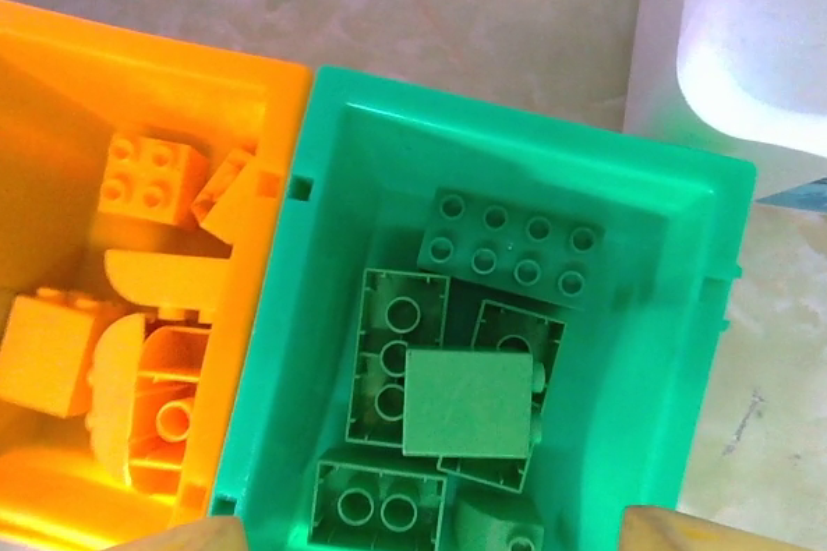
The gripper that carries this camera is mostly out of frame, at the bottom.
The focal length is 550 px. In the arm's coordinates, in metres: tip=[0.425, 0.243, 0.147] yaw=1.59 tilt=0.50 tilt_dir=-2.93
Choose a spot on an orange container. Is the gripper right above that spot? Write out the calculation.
Orange container: at (60, 82)
Going straight down, the gripper lands at: (455, 458)
Offset right in the image ≈ -0.129 m
Offset up in the image ≈ 0.124 m
Image right, in the arm's axes = (cos(yaw), sin(yaw)) = (cos(1.59), sin(1.59)) = (-0.019, 1.000)
Image up, in the arm's axes = (-sin(yaw), cos(yaw)) = (-1.000, -0.019)
Move = offset right * image right + offset up * image up = -0.129 * (-0.019, 1.000) + 0.124 * (-1.000, -0.019) = (-0.122, -0.131) m
Target = tip + move = (0.425, 0.243) + (-0.122, -0.131) = (0.303, 0.112) m
Length of the move = sqrt((-0.122)^2 + (-0.131)^2) = 0.179 m
Lined up (within 0.02 m)? 0.179 >= 0.02, so no
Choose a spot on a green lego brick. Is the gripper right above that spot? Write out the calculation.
Green lego brick: at (380, 501)
Going straight down, the gripper lands at: (455, 458)
Offset right in the image ≈ -0.030 m
Offset up in the image ≈ -0.022 m
Image right, in the arm's axes = (cos(yaw), sin(yaw)) = (cos(1.59), sin(1.59)) = (-0.019, 1.000)
Image up, in the arm's axes = (-sin(yaw), cos(yaw)) = (-1.000, -0.019)
Move = offset right * image right + offset up * image up = -0.030 * (-0.019, 1.000) + (-0.022) * (-1.000, -0.019) = (0.023, -0.030) m
Target = tip + move = (0.425, 0.243) + (0.023, -0.030) = (0.448, 0.213) m
Length of the move = sqrt(0.023^2 + (-0.030)^2) = 0.038 m
Lined up (within 0.02 m)? 0.038 >= 0.02, so no
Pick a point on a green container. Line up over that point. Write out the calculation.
Green container: at (385, 142)
Going straight down, the gripper lands at: (455, 458)
Offset right in the image ≈ -0.018 m
Offset up in the image ≈ 0.096 m
Image right, in the arm's axes = (cos(yaw), sin(yaw)) = (cos(1.59), sin(1.59)) = (-0.019, 1.000)
Image up, in the arm's axes = (-sin(yaw), cos(yaw)) = (-1.000, -0.019)
Move = offset right * image right + offset up * image up = -0.018 * (-0.019, 1.000) + 0.096 * (-1.000, -0.019) = (-0.096, -0.020) m
Target = tip + move = (0.425, 0.243) + (-0.096, -0.020) = (0.329, 0.223) m
Length of the move = sqrt((-0.096)^2 + (-0.020)^2) = 0.098 m
Already lined up (within 0.02 m)? 0.098 >= 0.02, so no
